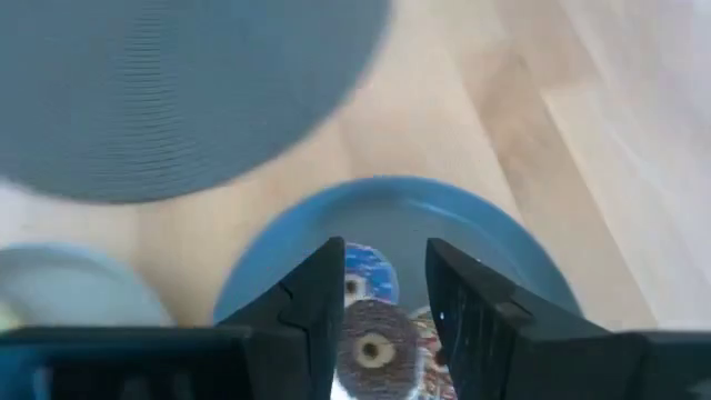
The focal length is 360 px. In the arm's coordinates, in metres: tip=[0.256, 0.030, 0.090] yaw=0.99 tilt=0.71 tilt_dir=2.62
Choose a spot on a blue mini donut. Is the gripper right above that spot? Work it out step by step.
Blue mini donut: at (367, 272)
Spot straight below the gripper: (384, 290)
Error right in the image ≈ -0.009 m
Error up in the image ≈ 0.010 m
Image right, in the arm's axes = (cos(yaw), sin(yaw)) = (cos(0.99), sin(0.99)) = (0.549, 0.836)
Image up, in the arm's axes = (-sin(yaw), cos(yaw)) = (-0.836, 0.549)
Move = error right * image right + error up * image up = -0.009 * (0.549, 0.836) + 0.010 * (-0.836, 0.549) = (-0.013, -0.002) m
New position = tip + move = (0.256, 0.030) + (-0.013, -0.002) = (0.243, 0.028) m
Distance to move = sqrt((-0.013)^2 + (-0.002)^2) = 0.013 m
Lined up (within 0.02 m)? 0.013 < 0.02, so yes
